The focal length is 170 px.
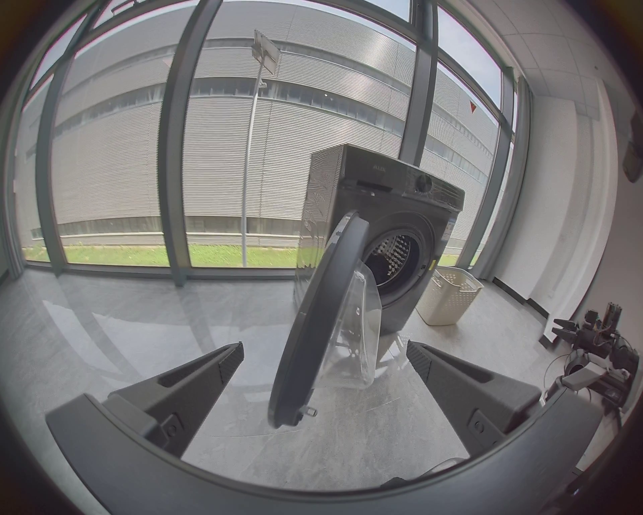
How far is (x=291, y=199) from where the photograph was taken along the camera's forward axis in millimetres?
1055

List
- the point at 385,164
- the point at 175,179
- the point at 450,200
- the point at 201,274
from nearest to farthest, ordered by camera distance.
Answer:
the point at 385,164, the point at 450,200, the point at 175,179, the point at 201,274

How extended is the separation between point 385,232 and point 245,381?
0.772m

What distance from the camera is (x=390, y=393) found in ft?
1.986

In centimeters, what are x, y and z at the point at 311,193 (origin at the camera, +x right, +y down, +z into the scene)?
(-3.6, -25.0, 66.6)

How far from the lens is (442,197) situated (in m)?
0.538

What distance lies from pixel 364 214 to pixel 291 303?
0.745 metres

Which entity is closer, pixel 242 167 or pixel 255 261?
pixel 242 167

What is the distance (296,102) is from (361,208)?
0.837 metres

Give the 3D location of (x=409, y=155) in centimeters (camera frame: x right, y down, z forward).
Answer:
(60.4, -69.1, 100.3)

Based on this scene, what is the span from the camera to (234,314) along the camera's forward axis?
0.868m

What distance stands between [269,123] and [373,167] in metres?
0.762

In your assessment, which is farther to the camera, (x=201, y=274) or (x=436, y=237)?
(x=201, y=274)

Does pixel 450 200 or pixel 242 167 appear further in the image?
pixel 242 167

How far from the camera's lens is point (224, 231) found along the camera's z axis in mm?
1025

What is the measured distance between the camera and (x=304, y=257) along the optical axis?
74.5 centimetres

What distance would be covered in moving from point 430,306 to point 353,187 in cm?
98.7

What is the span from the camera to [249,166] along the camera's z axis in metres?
0.895

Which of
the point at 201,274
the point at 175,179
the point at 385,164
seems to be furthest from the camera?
the point at 201,274

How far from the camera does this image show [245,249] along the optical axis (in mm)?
1118

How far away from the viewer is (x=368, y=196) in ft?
1.531

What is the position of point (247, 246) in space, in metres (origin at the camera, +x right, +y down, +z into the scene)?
(-0.485, -0.069, 1.117)

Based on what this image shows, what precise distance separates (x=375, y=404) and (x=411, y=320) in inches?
25.65
